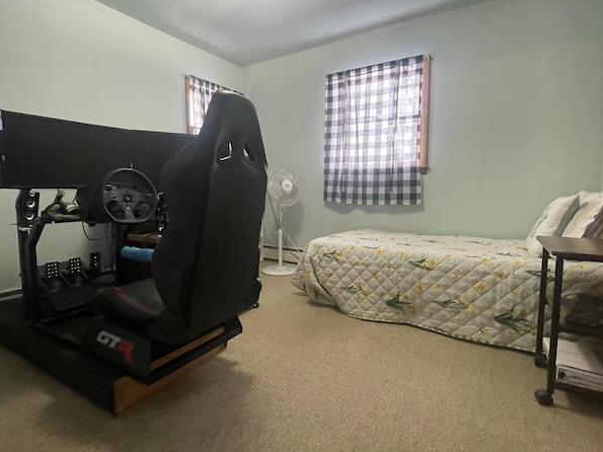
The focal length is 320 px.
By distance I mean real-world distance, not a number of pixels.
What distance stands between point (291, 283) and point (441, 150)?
1.85m

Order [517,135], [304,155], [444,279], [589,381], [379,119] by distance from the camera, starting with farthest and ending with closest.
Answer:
[304,155], [379,119], [517,135], [444,279], [589,381]

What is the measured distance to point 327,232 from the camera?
3635 millimetres

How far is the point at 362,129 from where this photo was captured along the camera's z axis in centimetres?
322

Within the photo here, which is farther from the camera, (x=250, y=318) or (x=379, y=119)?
(x=379, y=119)

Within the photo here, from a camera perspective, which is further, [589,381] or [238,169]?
[589,381]

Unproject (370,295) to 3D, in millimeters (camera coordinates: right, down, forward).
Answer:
(489, 493, 2278)

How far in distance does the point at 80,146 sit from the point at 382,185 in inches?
99.7

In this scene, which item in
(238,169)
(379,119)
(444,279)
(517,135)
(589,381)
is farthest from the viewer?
(379,119)

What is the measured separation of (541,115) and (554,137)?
8.0 inches

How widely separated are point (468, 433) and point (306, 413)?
2.03 feet

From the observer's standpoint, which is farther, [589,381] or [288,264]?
[288,264]

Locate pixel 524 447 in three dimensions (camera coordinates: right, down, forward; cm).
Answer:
(79, 79, 115)

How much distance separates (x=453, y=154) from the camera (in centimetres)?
286

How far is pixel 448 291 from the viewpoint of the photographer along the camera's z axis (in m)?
2.01

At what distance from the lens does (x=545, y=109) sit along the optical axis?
8.20 feet

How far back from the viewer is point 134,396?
4.32 feet

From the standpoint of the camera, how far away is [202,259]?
1.02m

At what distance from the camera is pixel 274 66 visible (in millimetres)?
3824

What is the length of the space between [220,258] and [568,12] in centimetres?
312

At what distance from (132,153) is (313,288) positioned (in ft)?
5.86

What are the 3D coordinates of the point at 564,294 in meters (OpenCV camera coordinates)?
(1.39, 0.36, 1.70)

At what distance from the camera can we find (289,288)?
9.63 ft
